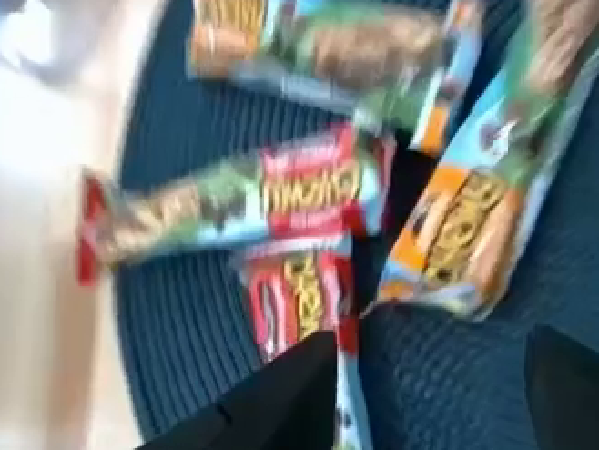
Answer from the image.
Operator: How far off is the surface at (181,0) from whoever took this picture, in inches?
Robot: 10.5
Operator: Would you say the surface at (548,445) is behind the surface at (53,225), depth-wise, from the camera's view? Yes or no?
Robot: No.
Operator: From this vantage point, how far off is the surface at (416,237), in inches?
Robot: 6.2
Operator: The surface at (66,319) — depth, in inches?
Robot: 10.3
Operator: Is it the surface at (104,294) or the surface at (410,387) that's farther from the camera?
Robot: surface at (104,294)
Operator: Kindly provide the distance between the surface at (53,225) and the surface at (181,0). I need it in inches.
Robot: 4.5
